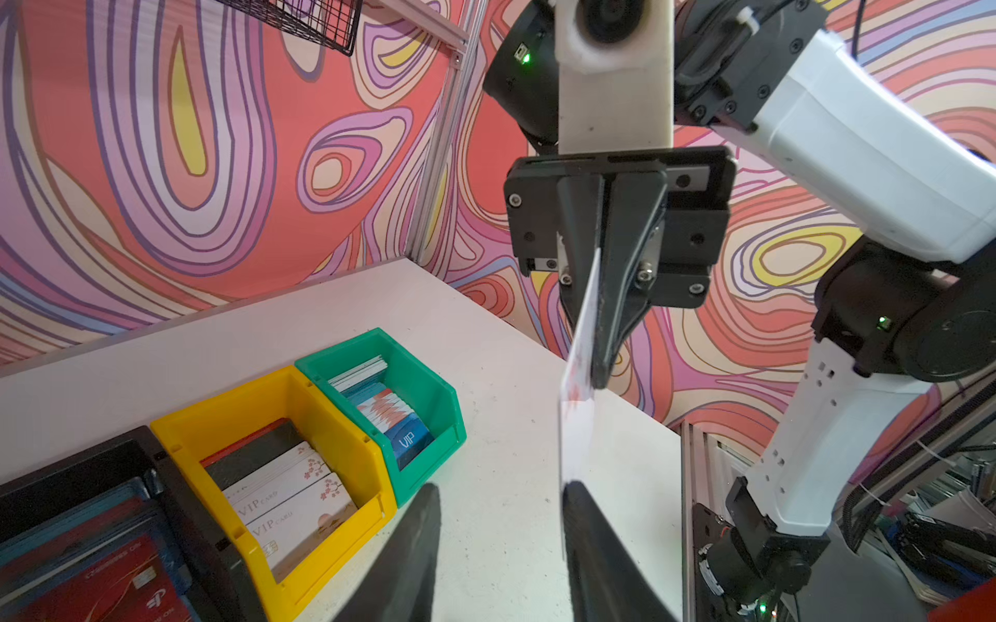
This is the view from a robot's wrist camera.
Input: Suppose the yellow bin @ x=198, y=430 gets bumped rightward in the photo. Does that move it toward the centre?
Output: yes
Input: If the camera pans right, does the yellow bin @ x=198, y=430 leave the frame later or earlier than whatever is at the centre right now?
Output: earlier
